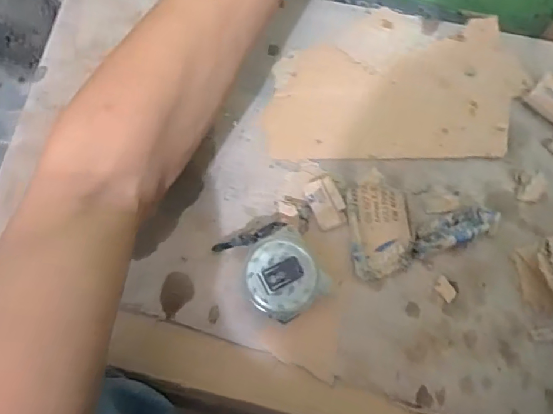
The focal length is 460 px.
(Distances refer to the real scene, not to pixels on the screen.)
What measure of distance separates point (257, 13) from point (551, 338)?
0.339 m

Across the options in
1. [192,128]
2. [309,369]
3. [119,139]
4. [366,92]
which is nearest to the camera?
[119,139]

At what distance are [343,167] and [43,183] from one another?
24.1cm

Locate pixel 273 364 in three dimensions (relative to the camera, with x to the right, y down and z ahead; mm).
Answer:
(-2, 127, 373)

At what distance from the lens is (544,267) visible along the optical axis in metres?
0.358

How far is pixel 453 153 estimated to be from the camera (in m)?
0.412

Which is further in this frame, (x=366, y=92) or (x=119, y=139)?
(x=366, y=92)

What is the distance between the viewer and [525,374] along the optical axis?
0.374 meters

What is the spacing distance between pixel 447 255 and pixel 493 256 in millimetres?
39

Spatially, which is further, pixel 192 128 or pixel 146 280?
pixel 146 280

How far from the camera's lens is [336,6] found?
1.489 feet

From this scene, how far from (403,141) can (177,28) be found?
21.7 centimetres

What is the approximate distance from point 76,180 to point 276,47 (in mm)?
242

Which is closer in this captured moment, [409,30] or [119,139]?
[119,139]

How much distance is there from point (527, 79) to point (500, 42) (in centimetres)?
4.5

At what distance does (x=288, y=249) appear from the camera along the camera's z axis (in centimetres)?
35.2

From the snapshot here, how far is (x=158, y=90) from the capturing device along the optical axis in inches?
11.71

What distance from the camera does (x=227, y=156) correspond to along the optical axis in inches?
16.22

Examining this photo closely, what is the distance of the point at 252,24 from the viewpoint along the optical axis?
13.02 inches

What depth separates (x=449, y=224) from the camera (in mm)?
390

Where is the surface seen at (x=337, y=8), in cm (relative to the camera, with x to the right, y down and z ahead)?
(6.0, -19.4, 45.3)

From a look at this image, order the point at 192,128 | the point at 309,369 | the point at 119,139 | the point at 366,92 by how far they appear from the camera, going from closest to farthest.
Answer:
1. the point at 119,139
2. the point at 192,128
3. the point at 309,369
4. the point at 366,92

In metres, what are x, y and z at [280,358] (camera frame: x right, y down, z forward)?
(0.004, 0.122, 0.373)
